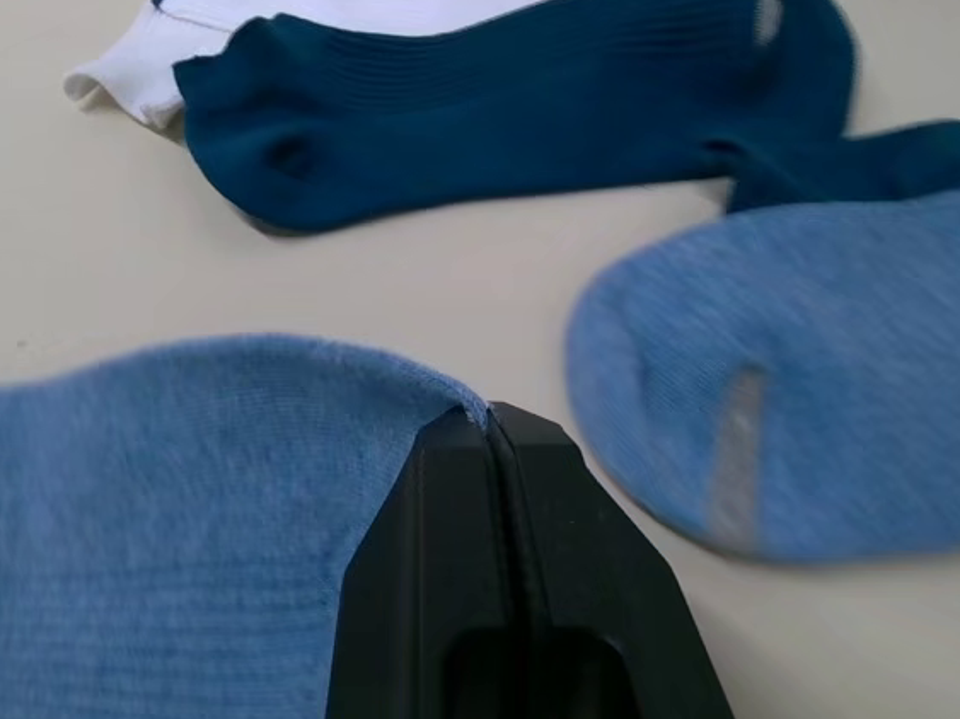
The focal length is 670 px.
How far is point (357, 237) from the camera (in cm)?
18.7
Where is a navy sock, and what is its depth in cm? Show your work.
Pixel: (648, 74)
Endpoints: (188, 138), (852, 46)
Span in the image = √((852 - 188)² + (138 - 46)²) = 670 px
Physical span ≈ 19.9 cm
Depth = focal length × physical span / span in the image = 670 × 19.9 / 670 = 19.9 cm
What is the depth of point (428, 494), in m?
0.070
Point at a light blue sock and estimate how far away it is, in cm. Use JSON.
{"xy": [769, 367], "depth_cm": 14.2}
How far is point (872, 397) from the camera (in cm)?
13.5
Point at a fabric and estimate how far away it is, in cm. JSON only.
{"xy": [121, 539], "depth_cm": 12.2}
